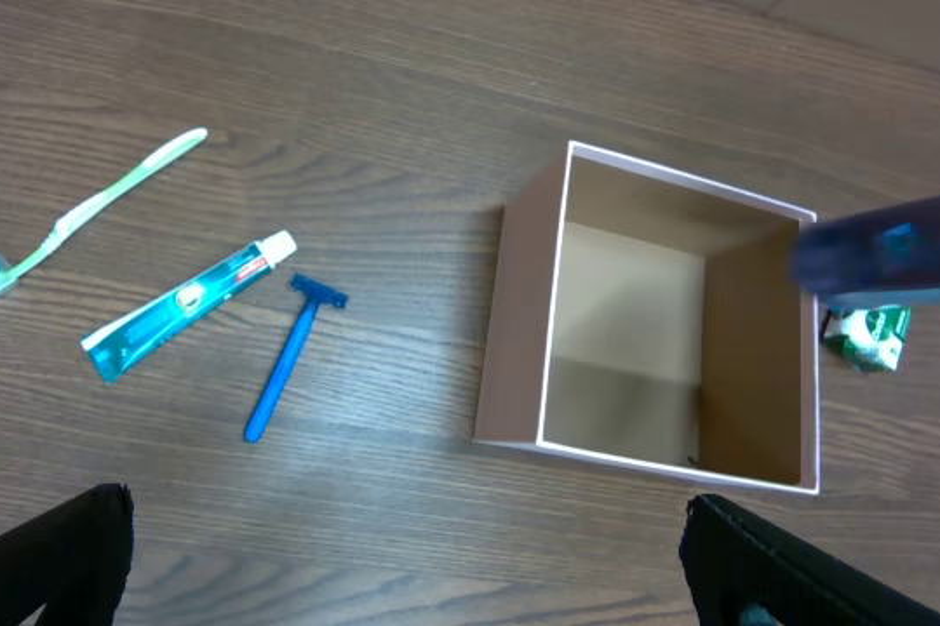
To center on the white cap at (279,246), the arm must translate left.
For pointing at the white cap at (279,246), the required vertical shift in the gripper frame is down.
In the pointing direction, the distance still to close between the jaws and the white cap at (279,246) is 287 mm.
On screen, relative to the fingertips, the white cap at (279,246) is higher.
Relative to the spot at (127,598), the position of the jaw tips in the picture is higher.
